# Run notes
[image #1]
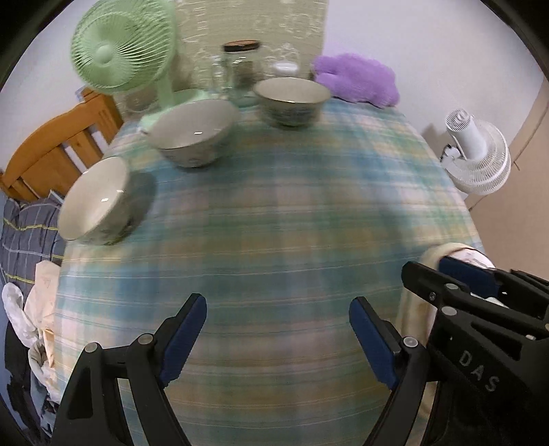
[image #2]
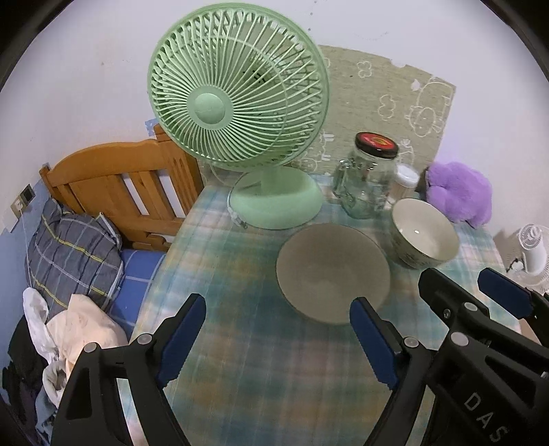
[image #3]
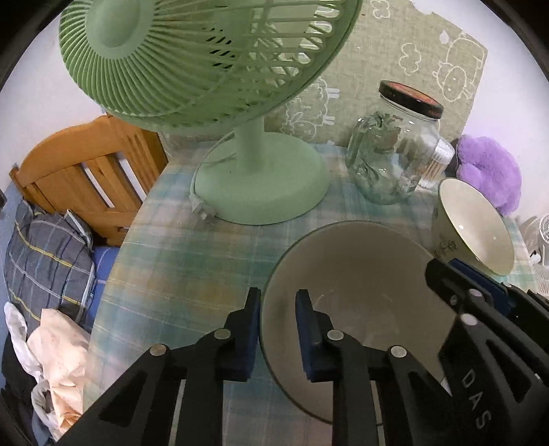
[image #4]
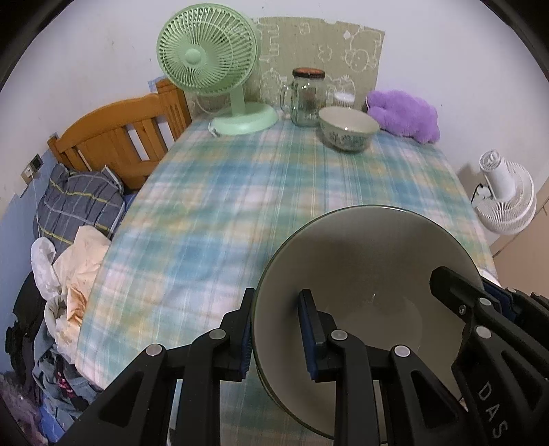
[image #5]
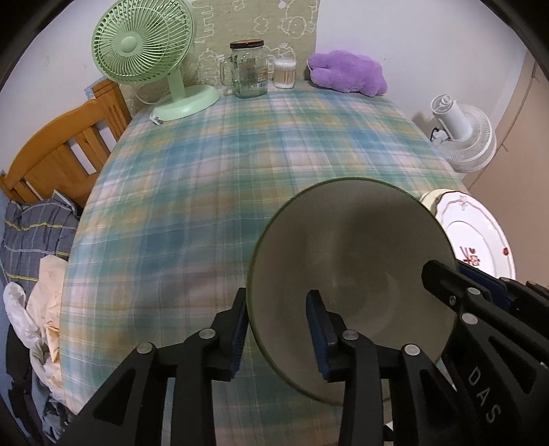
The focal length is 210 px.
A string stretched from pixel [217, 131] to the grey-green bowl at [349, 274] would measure 321 mm.
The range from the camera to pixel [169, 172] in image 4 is 375 mm.
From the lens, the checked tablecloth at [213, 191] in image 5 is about 255 mm away.
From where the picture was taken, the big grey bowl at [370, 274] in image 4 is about 139 mm away.
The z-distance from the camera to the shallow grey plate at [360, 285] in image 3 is 141 mm.
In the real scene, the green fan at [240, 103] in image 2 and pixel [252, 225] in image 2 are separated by 214 mm, point to point.
